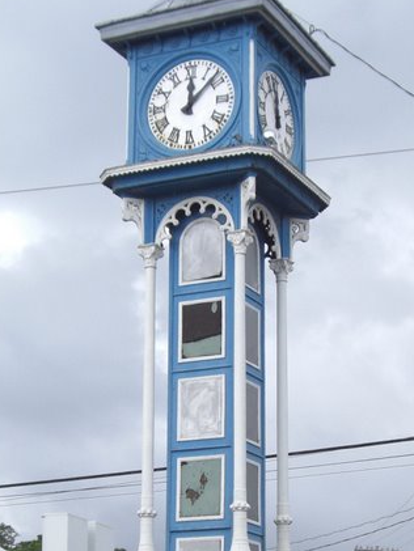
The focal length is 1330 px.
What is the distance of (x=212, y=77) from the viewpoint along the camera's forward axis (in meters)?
14.6

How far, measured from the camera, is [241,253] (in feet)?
45.4

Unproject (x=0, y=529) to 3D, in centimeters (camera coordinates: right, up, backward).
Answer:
(-927, -1138, -5929)

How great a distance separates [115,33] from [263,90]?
5.93 feet

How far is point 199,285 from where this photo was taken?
14039mm

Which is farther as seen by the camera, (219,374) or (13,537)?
(13,537)

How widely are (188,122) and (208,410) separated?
3.18 meters

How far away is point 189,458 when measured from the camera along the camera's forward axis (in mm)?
13444

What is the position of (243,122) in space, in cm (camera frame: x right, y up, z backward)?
(38, 159, -1413)

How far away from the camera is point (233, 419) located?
43.7 feet

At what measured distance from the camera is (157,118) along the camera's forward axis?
14.8 m

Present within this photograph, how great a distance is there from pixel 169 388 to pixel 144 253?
1.53m

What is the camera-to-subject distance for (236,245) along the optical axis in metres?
13.9

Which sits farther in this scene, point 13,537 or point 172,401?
point 13,537

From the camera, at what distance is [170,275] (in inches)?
562

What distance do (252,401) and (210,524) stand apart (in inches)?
54.5

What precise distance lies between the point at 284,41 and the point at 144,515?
17.9ft

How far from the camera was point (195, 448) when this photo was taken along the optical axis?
13414mm

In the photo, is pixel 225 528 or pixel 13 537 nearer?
pixel 225 528

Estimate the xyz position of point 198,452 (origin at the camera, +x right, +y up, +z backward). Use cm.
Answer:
(-9, -179, -1341)

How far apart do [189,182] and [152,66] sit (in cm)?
153
